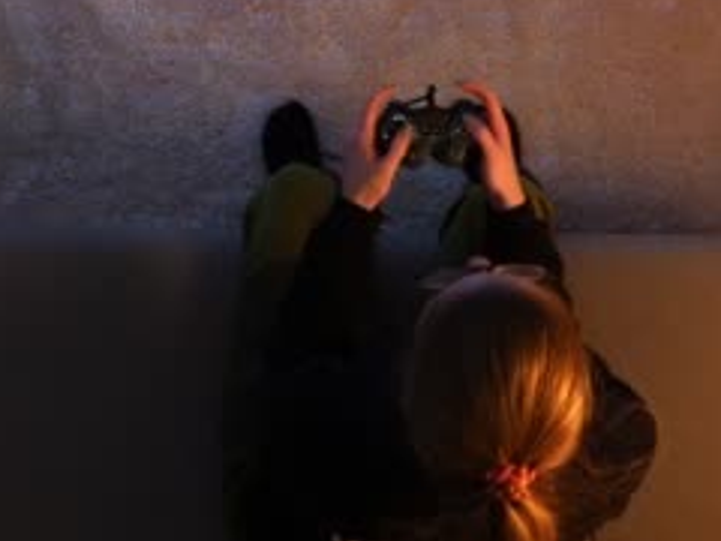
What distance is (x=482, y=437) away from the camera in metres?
1.14

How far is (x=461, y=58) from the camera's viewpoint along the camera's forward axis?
2.19m

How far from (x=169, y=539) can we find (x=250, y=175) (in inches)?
29.3

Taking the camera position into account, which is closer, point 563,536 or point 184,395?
point 563,536

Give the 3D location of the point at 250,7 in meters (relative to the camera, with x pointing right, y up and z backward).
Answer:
(-0.20, 0.47, -2.18)

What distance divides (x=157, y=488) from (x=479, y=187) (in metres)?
0.62

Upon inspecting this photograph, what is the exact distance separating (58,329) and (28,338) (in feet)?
0.14

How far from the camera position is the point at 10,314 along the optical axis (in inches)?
65.0

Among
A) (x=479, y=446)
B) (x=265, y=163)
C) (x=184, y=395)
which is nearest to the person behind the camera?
(x=479, y=446)

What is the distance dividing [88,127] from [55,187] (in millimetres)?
120

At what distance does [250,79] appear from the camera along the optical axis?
2170 millimetres

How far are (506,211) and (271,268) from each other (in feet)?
1.08

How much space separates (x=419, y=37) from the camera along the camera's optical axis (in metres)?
2.19

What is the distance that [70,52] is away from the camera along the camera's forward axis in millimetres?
2167

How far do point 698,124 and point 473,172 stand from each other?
48 cm

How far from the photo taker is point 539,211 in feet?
5.85

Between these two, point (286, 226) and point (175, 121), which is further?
point (175, 121)

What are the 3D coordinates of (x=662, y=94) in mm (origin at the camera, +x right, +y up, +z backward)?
(531, 310, -2194)

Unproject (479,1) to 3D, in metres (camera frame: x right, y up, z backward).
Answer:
(0.21, 0.48, -2.20)

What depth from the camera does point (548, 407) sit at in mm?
1150

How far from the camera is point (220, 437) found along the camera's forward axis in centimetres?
164

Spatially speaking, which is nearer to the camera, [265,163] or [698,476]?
[698,476]

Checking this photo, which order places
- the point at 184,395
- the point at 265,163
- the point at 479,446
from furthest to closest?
the point at 265,163, the point at 184,395, the point at 479,446
